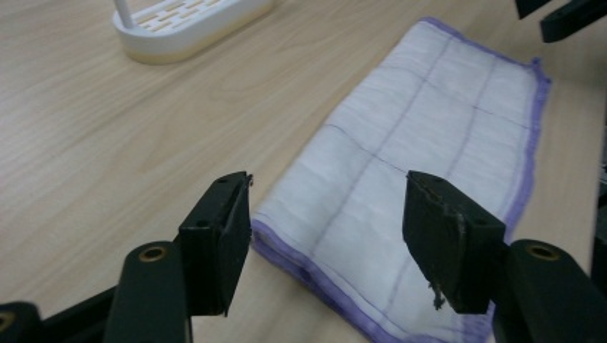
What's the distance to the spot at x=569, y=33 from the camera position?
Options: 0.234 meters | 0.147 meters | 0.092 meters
0.234 meters
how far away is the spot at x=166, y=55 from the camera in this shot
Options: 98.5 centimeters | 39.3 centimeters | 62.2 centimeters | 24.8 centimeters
24.8 centimeters
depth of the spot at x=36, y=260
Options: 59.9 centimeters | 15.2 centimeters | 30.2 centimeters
15.2 centimeters
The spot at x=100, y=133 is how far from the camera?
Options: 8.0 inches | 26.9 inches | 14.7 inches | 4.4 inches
8.0 inches
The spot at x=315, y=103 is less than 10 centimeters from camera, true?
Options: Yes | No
No
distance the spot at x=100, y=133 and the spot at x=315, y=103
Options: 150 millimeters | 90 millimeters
150 millimeters
